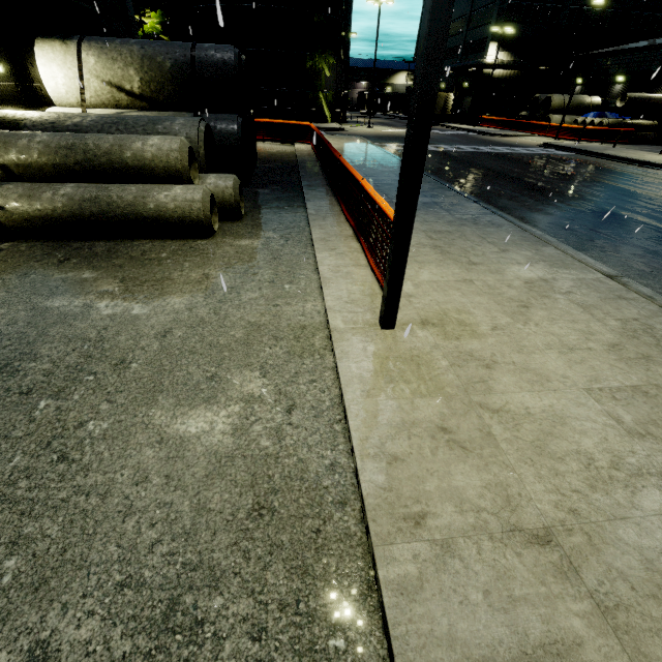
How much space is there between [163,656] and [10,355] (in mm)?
3660

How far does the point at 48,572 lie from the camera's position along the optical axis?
2.09 metres

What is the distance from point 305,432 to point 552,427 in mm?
2252

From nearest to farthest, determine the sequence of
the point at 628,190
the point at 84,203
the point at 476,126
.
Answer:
1. the point at 84,203
2. the point at 628,190
3. the point at 476,126

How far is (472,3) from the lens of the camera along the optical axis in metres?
44.6

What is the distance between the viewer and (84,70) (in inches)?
377

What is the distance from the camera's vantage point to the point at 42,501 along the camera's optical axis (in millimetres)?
2449

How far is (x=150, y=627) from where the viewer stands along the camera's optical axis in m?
1.90

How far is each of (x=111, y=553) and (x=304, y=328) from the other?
2897 millimetres

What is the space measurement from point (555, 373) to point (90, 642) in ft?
14.4

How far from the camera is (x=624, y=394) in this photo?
134 inches

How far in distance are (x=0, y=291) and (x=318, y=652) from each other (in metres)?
6.17

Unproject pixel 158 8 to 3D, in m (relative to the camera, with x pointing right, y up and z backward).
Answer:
(-16.46, 30.80, -31.64)

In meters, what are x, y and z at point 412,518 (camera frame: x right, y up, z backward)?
(0.57, -1.31, -2.31)

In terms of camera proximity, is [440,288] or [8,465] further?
[440,288]

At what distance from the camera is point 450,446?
9.21 ft

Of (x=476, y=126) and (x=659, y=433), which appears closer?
(x=659, y=433)

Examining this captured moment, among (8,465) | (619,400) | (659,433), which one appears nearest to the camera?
(8,465)

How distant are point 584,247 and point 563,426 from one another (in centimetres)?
670

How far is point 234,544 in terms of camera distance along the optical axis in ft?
7.43

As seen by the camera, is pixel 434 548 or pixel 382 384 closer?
pixel 434 548

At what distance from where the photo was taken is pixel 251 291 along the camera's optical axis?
17.0ft

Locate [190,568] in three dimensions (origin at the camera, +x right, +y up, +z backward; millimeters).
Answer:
(-906, -1535, -2141)
